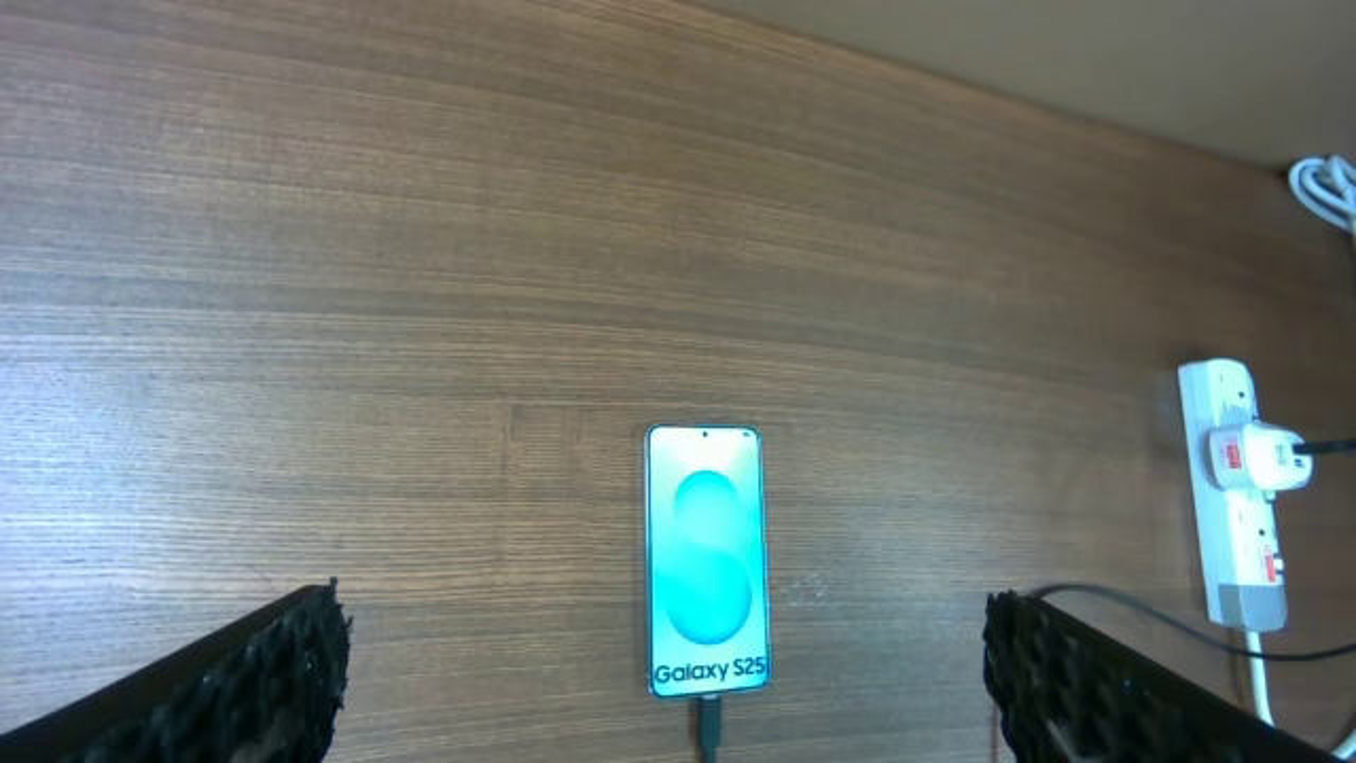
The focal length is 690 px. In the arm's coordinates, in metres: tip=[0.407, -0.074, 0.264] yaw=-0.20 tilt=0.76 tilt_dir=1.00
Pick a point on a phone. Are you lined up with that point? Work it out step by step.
Phone: at (704, 458)
Where the gripper would land if it went straight down: (497, 569)
Error right in the image ≈ 0.110 m
Error up in the image ≈ 0.061 m
Image right, in the arm's axes = (cos(yaw), sin(yaw)) = (cos(-0.20), sin(-0.20)) = (0.980, -0.199)
Image up, in the arm's axes = (-sin(yaw), cos(yaw)) = (0.199, 0.980)
Move = error right × image right + error up × image up = 0.110 × (0.980, -0.199) + 0.061 × (0.199, 0.980) = (0.120, 0.038) m
Target = tip + move = (0.407, -0.074) + (0.120, 0.038) = (0.527, -0.036) m
Distance to move = √(0.120² + 0.038²) = 0.126 m
Lined up (within 0.02 m)? 0.126 ≥ 0.02, so no
